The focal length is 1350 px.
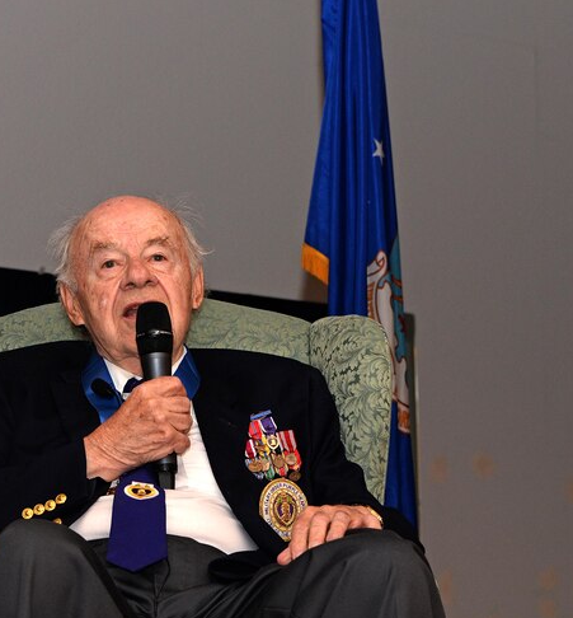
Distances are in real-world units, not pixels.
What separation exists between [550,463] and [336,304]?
4.10ft

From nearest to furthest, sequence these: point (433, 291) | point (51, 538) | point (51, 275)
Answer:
point (51, 538) → point (51, 275) → point (433, 291)

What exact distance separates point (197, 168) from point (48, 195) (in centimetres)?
48

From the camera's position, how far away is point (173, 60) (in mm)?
3743

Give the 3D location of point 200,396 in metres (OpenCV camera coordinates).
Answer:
(-0.15, 0.15, 2.34)

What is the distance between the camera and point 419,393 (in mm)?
4128

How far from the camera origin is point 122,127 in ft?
11.9

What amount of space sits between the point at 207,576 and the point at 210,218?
1816mm

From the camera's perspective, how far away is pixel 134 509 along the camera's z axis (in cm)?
204

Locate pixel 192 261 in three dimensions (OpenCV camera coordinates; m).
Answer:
(-0.17, -0.09, 2.51)

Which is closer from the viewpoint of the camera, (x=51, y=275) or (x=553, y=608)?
(x=51, y=275)

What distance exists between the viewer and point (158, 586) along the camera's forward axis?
6.67 feet

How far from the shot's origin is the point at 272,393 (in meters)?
2.36

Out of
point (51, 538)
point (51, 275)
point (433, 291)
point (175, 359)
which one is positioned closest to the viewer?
point (51, 538)

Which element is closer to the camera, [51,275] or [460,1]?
[51,275]

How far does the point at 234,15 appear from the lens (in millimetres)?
3879

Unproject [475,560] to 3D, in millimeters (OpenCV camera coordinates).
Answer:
(576, 764, 4125)

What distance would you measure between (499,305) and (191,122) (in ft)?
4.03

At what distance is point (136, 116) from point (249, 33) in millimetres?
477

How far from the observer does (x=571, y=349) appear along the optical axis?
448 cm

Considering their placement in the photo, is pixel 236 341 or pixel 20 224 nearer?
pixel 236 341

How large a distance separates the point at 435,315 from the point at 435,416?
311mm

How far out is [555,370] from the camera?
4.43 meters
